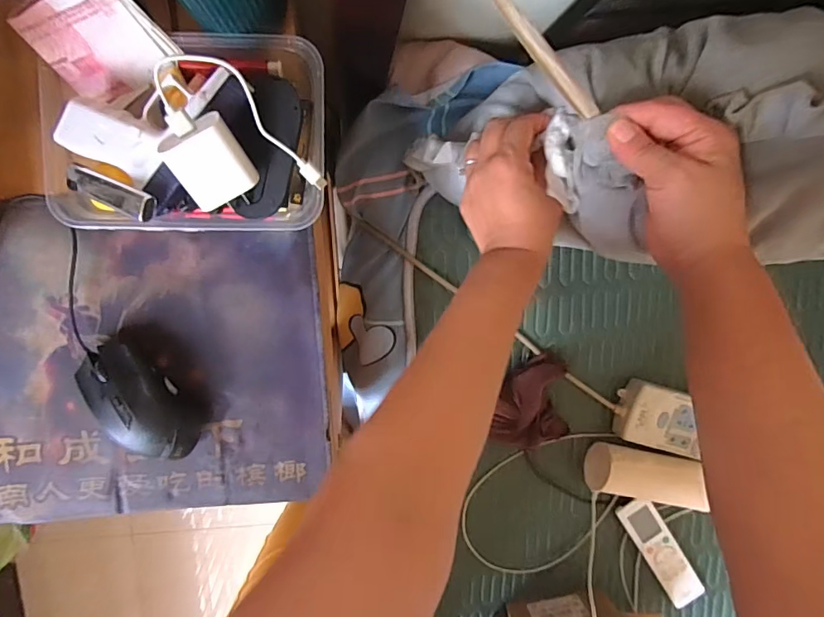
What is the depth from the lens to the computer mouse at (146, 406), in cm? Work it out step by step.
Edges: (83, 360), (191, 452)
Actual span across the line of sight ≈ 12.2 cm
Span in pixels = sqrt((191 - 83)^2 + (452 - 360)^2) = 142 px
Focal length ≈ 480 px
Depth = focal length * actual span / span in pixels = 480 * 12.2 / 142 = 41.2 cm
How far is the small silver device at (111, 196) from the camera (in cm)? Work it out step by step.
Edges: (67, 177), (154, 212)
Actual span across the line of sight ≈ 7.0 cm
Span in pixels = sqrt((154 - 67)^2 + (212 - 177)^2) = 94 px
Depth = focal length * actual span / span in pixels = 480 * 7.0 / 94 = 35.7 cm
